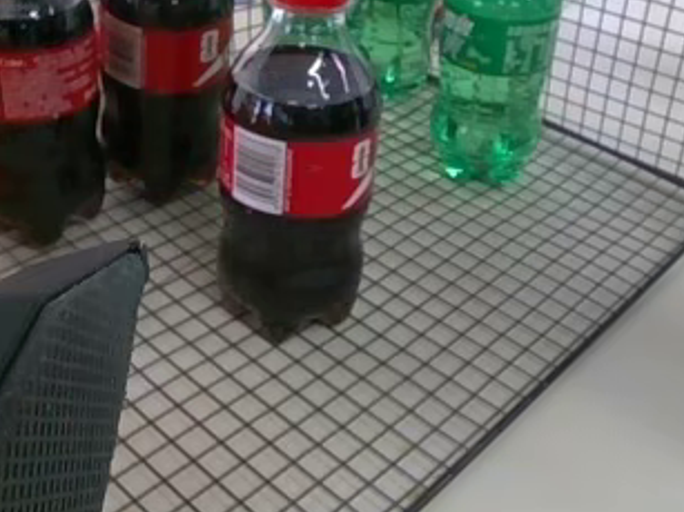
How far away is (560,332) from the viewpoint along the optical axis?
0.379 m

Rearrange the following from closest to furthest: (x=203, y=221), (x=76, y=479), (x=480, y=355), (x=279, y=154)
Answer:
(x=76, y=479), (x=279, y=154), (x=480, y=355), (x=203, y=221)

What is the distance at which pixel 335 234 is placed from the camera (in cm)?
33.3

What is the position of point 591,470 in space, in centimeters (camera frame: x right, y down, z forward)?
(8.9, 7.6, 31.8)

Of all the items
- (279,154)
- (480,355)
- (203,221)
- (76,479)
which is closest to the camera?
(76,479)

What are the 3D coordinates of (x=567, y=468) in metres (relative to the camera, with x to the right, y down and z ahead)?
(0.080, 0.075, 0.317)

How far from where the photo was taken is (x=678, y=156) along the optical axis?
509 mm

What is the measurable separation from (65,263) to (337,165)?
230 millimetres

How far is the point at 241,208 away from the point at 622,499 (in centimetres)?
17.0

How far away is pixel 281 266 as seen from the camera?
339 mm

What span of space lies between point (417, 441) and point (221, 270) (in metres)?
0.103

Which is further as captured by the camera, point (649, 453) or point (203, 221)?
point (203, 221)

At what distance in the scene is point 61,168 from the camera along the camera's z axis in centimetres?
37.3

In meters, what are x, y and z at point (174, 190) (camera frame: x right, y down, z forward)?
(-0.081, -0.032, 0.427)

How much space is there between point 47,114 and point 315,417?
16.2cm

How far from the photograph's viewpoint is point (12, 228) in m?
0.391

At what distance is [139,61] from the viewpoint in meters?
0.380

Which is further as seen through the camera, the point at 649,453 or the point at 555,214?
the point at 555,214

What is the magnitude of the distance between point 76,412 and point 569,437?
27.5 cm

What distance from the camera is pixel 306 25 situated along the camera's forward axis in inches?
12.20

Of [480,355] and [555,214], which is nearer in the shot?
[480,355]

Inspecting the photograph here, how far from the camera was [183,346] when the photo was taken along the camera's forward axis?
354 mm

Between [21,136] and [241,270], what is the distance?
106 millimetres
